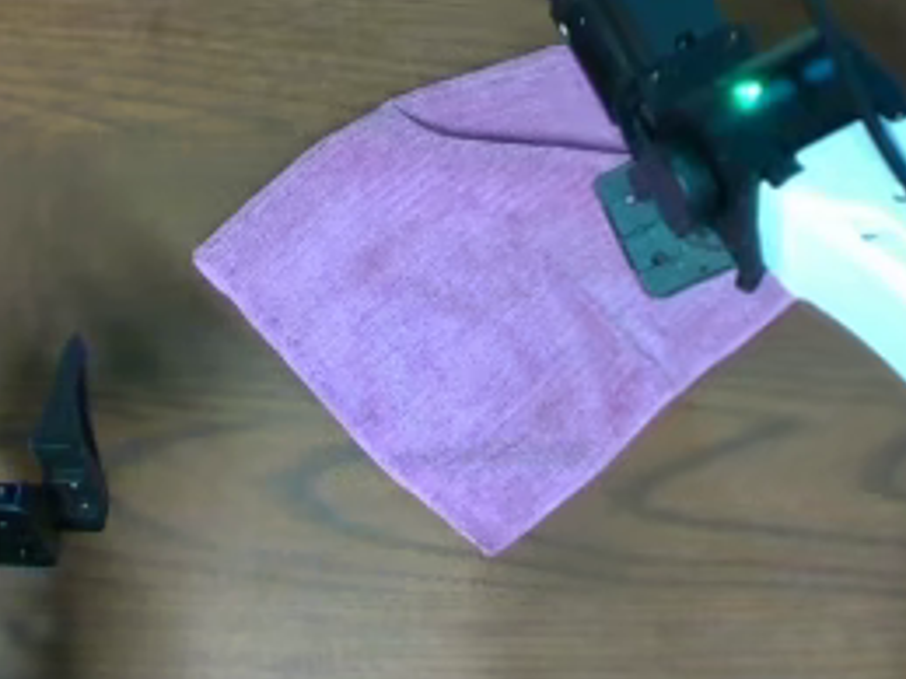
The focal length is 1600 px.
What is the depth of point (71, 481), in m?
0.707
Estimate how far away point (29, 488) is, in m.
0.685
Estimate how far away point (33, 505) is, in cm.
68.5
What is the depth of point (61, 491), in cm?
71.0
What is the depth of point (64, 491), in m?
0.710
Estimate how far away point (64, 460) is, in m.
0.698
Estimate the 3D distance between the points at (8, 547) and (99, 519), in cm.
4.2
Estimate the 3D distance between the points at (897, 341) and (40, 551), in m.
0.395
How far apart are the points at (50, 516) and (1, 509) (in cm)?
5.0
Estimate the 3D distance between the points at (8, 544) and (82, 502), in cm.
3.7
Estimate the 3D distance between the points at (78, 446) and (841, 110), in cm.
35.4
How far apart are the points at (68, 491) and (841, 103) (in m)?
0.377
